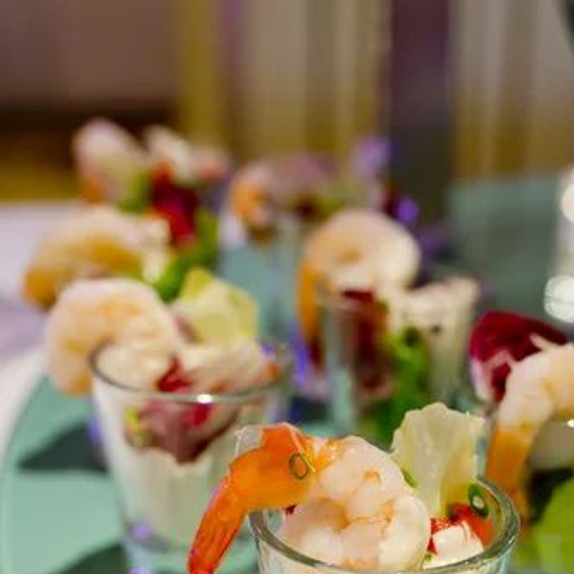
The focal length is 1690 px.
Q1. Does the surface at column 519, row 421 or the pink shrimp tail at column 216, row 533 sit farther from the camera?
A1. The surface at column 519, row 421

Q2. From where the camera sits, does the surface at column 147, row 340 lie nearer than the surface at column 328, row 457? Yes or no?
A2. No

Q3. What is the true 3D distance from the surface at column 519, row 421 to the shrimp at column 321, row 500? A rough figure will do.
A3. 67 millimeters

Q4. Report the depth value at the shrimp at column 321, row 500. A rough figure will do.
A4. 324 millimeters

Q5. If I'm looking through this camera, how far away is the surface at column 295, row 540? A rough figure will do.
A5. 327 millimeters

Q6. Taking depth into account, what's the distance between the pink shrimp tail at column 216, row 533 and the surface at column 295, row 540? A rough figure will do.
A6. 18 millimeters

